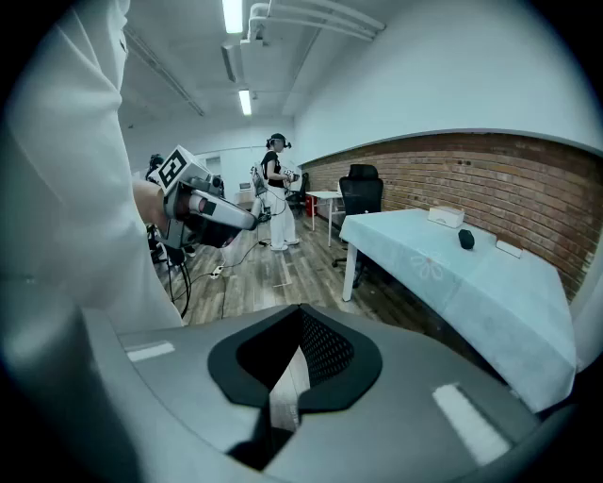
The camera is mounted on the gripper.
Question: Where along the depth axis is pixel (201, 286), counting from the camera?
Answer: Somewhere near 1.32m.

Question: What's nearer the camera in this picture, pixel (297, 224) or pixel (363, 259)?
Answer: Pixel (363, 259) is in front.

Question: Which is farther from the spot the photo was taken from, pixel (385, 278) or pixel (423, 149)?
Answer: Farther: pixel (385, 278)

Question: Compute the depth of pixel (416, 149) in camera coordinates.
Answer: Roughly 0.96m from the viewpoint.

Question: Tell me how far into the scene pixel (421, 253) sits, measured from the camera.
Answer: Somewhere near 0.43m.

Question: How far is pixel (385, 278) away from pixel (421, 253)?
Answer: Roughly 1.04m in a straight line.

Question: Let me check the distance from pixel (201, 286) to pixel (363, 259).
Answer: I get 1.73m.

